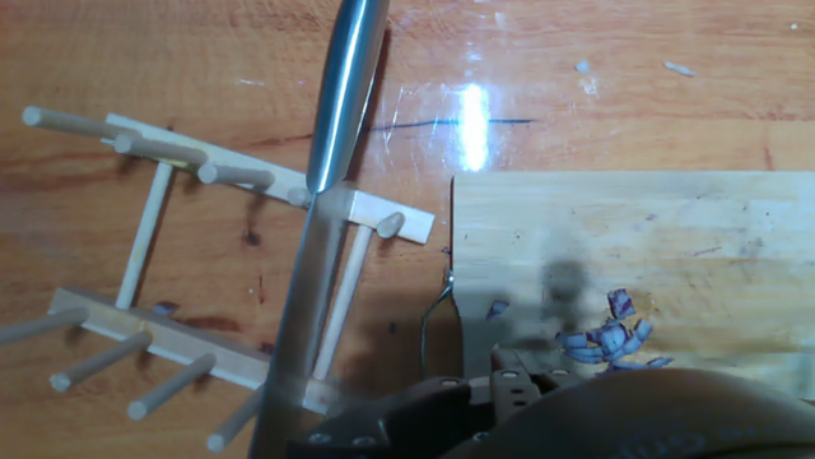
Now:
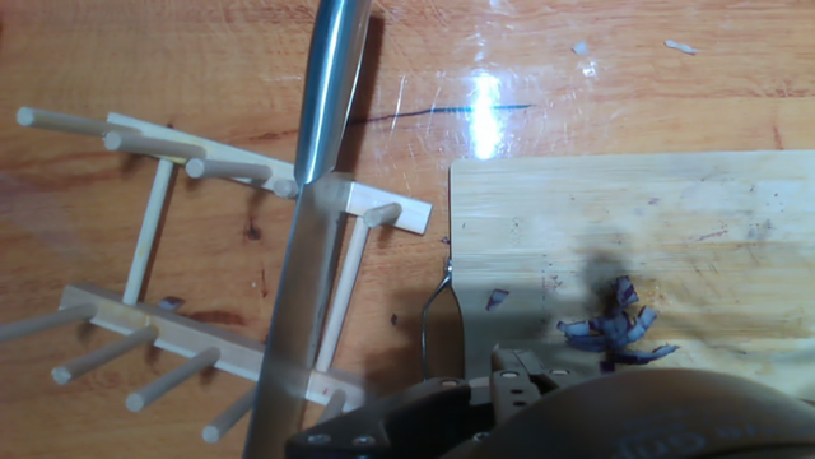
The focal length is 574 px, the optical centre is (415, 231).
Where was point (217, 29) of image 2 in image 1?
[221, 33]
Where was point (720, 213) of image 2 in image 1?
[714, 230]
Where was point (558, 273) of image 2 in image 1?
[557, 285]
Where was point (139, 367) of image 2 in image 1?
[129, 374]
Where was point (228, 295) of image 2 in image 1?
[224, 301]
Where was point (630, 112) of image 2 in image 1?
[629, 130]
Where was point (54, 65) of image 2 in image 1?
[50, 62]
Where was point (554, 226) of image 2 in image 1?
[555, 239]
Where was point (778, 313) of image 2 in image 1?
[767, 328]
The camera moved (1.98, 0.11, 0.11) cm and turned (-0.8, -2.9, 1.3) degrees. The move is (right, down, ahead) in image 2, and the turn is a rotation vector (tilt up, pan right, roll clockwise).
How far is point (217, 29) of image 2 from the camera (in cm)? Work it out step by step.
In image 1: (221, 33)
Lens distortion: small
Without the rotation = (221, 33) rotated by (0.8, 2.9, -1.3) degrees = (248, 31)
Shift in x = 248 - 217 = 31 px
Pixels from centre = 248 - 415 = -167 px
Depth = (focal length * move right - pixels from centre * move ahead) / shift = (574 * 1.98 - (-167) * 0.11) / 31 = (1136.52 - (-18.37)) / 31 = 1154.89 / 31 = 37.3 cm
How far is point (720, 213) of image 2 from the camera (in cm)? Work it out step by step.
In image 1: (714, 230)
Lens distortion: small
Without the rotation = (714, 230) rotated by (0.8, 2.9, -1.3) degrees = (752, 215)
Shift in x = 752 - 720 = 32 px
Pixels from centre = 752 - 415 = 337 px
Depth = (focal length * move right - pixels from centre * move ahead) / shift = (574 * 1.98 - 337 * 0.11) / 32 = (1136.52 - 37.07) / 32 = 1099.45 / 32 = 34.4 cm
